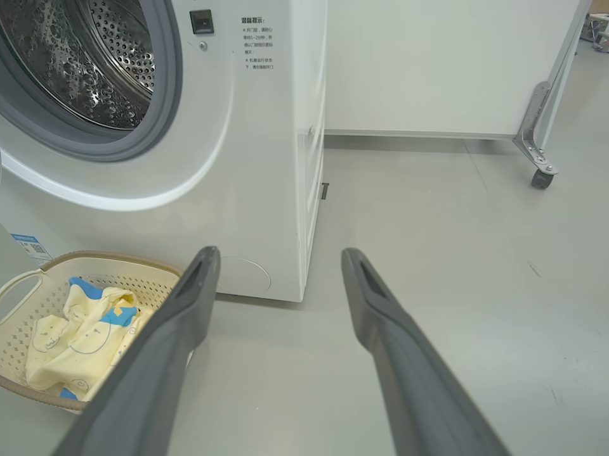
**Question:** From where the camera stands, is the point at (233, 189) or the point at (379, 34) closer?
**Answer:** The point at (233, 189) sits closer.

**Question:** Kindly provide the distance between the point at (101, 90) and the point at (379, 34). Round it.
**Answer:** About 25 inches, straight-line.

**Question:** How far is the point at (558, 221) from me, looking through this camera? Round it.
**Answer:** The point at (558, 221) sits about 29 inches away.

